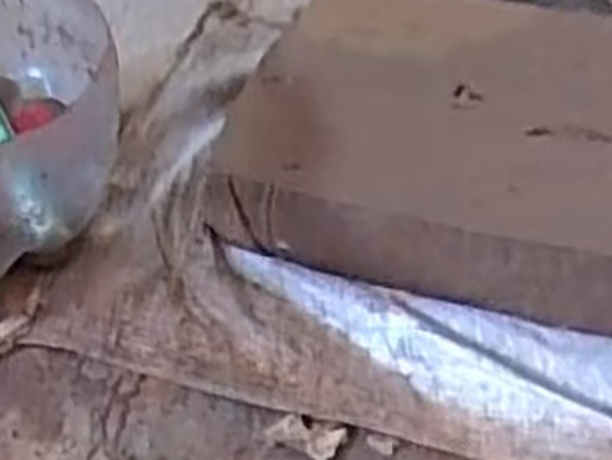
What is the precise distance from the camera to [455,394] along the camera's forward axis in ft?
2.067

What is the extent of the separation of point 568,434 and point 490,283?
101 mm

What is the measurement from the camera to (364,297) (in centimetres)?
66.4

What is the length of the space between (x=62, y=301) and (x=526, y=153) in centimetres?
29.4

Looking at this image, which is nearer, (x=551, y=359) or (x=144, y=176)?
(x=551, y=359)

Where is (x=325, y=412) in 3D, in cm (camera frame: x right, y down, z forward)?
(1.0, 10.0, 61.2)

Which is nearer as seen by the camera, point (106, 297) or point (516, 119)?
point (106, 297)

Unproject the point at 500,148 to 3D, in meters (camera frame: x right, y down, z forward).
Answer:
(0.116, -0.049, 0.699)

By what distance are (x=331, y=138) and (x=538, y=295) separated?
0.501 feet

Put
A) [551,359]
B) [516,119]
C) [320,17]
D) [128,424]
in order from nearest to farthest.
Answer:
[128,424] < [551,359] < [516,119] < [320,17]

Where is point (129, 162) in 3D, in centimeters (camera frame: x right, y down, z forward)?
(-12.1, -4.6, 76.0)

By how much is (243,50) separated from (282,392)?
354 mm

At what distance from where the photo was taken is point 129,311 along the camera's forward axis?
0.637 metres

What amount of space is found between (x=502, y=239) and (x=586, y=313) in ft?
0.249

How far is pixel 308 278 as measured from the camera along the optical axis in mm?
679

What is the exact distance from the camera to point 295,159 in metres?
0.672

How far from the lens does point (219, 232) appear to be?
0.706 meters

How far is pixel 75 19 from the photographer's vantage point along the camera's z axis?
731 mm

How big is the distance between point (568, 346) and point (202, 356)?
21.1 centimetres

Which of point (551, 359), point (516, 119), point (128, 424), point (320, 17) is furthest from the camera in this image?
point (320, 17)

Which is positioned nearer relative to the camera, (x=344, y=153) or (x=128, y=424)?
(x=128, y=424)

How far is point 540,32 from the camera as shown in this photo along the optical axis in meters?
0.790

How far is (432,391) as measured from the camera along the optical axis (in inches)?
24.95
